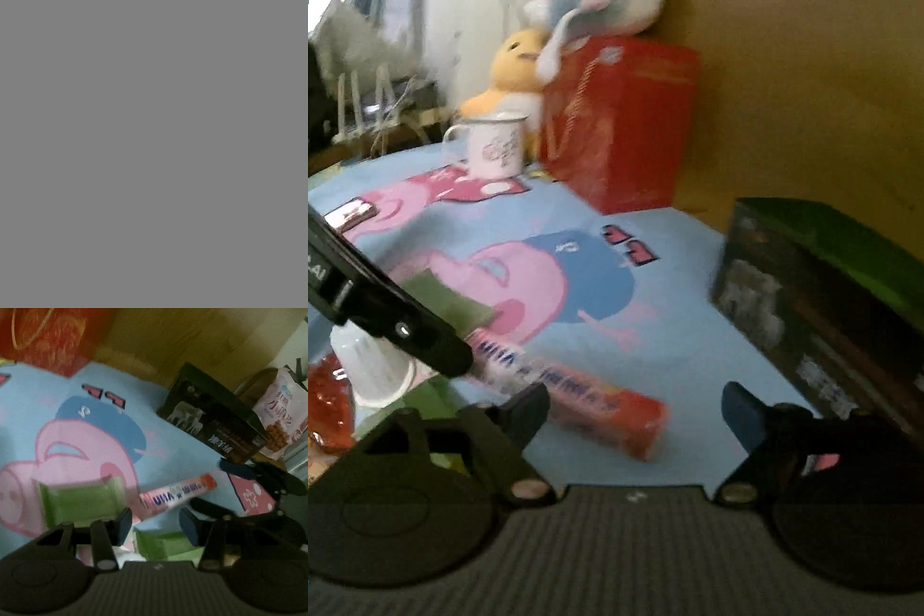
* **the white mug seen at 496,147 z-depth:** 46 cm.
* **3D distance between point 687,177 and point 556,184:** 18 cm.
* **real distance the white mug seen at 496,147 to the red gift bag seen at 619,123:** 21 cm.
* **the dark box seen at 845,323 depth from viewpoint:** 17 cm.
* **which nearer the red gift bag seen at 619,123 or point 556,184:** The red gift bag seen at 619,123.
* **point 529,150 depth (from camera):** 51 cm.
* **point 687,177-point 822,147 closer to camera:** Point 822,147.
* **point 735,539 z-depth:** 4 cm.
